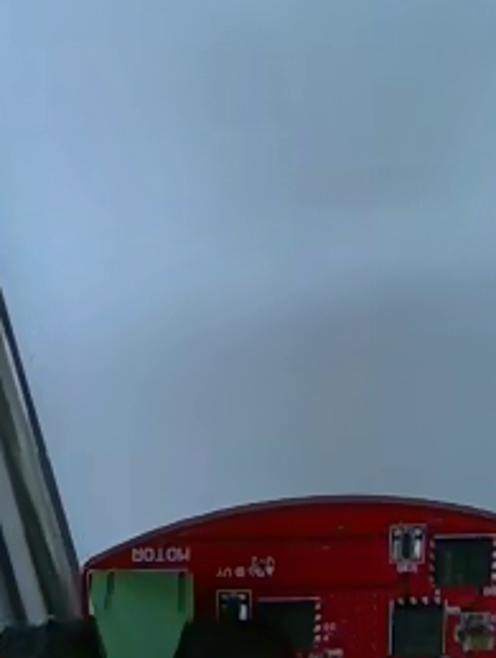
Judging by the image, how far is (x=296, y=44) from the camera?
6.84 inches

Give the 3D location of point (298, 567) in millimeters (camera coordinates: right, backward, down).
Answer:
(5, -113, 25)

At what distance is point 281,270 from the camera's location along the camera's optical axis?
19.2cm

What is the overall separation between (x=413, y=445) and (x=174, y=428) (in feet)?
0.163

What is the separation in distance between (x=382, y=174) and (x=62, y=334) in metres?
0.067

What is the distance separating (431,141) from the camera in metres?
0.187

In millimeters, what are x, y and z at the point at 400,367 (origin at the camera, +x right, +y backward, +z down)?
(30, -205, 7)

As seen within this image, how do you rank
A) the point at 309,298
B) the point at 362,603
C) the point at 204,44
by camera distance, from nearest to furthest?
the point at 362,603, the point at 204,44, the point at 309,298

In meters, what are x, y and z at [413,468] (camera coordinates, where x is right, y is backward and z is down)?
(0.034, -0.216, 0.028)

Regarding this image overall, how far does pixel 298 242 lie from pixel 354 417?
0.040 metres

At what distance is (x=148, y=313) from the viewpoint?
0.190 meters

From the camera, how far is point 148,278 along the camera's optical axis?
0.614 feet

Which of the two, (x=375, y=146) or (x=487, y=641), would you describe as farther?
(x=375, y=146)

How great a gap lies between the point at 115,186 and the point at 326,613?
0.296 feet

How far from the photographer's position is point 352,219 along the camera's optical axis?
19.0 cm

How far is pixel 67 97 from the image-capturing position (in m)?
0.170

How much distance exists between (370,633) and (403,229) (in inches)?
3.71

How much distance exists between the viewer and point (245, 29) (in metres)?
0.171

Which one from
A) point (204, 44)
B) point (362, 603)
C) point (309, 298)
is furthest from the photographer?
point (309, 298)

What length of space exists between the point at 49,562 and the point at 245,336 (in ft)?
0.196

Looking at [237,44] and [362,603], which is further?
[237,44]

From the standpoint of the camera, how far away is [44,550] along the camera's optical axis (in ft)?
0.663
